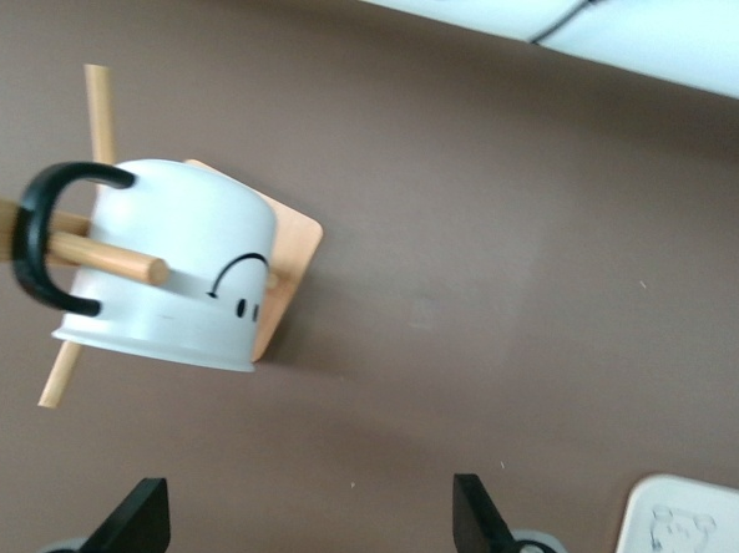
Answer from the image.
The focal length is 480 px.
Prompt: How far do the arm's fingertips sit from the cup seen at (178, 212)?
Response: 12.9 cm

